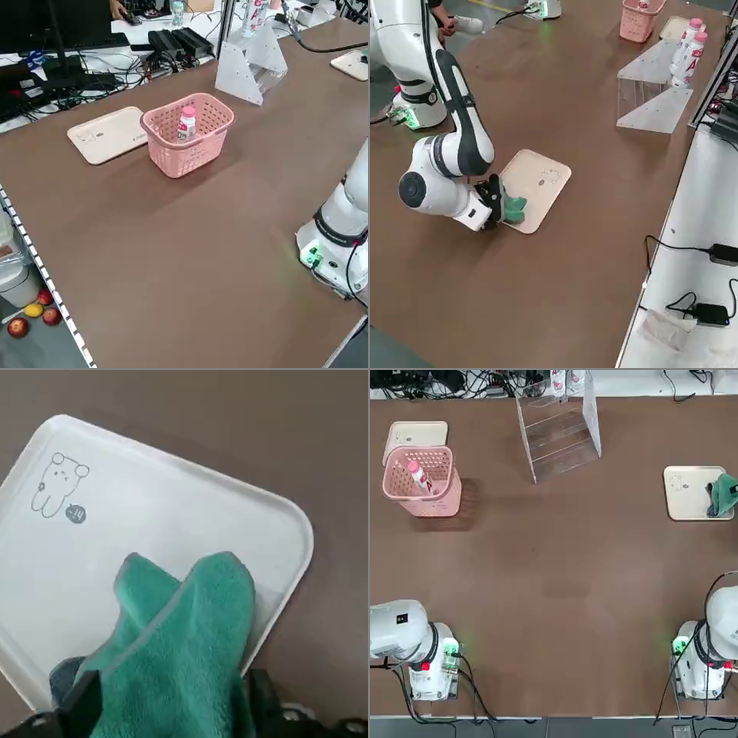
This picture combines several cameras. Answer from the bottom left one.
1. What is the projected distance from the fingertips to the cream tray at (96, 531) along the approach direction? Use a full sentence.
The along-axis distance from the fingertips to the cream tray at (96, 531) works out to 0.126 m.
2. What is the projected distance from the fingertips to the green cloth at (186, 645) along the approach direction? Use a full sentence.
The along-axis distance from the fingertips to the green cloth at (186, 645) works out to 0.010 m.
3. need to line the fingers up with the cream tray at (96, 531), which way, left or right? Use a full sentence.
Measured against the claw, the cream tray at (96, 531) lies left.
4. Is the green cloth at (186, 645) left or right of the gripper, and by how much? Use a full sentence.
Relative to the jaws, the side-to-side position of the green cloth at (186, 645) is 0.004 m to the right.
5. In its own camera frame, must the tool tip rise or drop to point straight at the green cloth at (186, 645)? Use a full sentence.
To point straight at the green cloth at (186, 645), the robot's hand shifts in its camera picture up.
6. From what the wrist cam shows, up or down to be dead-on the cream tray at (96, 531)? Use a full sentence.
For pointing at the cream tray at (96, 531), the required shift in the wrist image is up.
